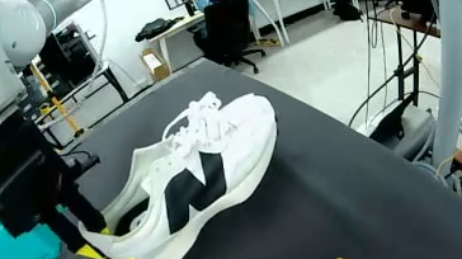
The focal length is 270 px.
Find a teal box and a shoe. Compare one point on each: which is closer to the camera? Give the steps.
Teal box: pixel (27, 257), depth ~ 47.3 cm
Shoe: pixel (204, 168), depth ~ 30.6 cm
Comparison: 30.6 < 47.3
Answer: shoe
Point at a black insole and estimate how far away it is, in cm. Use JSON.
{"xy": [126, 220], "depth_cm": 32.0}
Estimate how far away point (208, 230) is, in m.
0.429
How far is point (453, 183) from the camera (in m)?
0.754
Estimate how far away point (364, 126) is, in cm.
111.0
